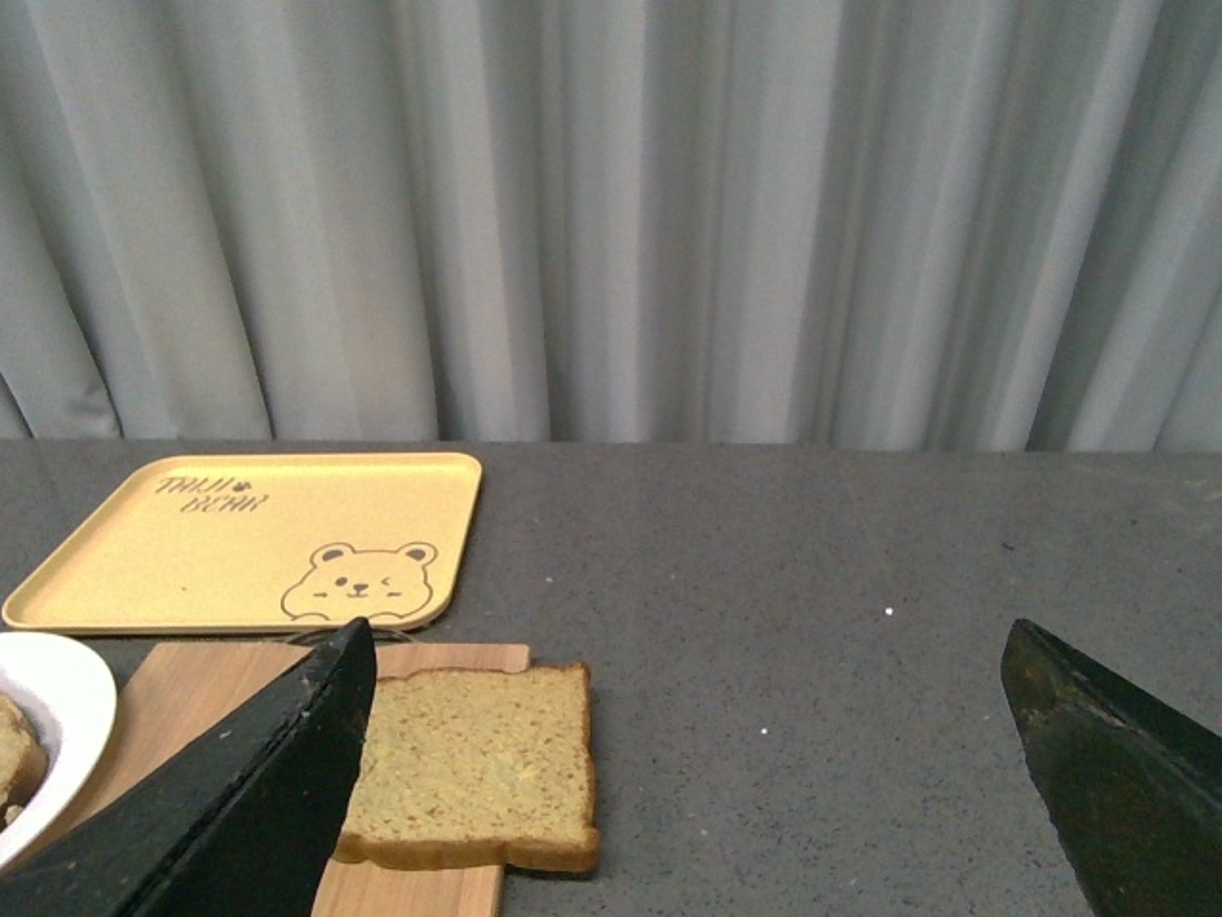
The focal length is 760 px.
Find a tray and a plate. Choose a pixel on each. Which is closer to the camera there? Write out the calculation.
Tray: at (205, 543), depth ~ 59.5 cm
Plate: at (58, 679), depth ~ 42.6 cm
Comparison: 42.6 < 59.5
Answer: plate
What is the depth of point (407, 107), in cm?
62.4
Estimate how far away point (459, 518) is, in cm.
62.0
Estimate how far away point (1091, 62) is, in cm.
57.4
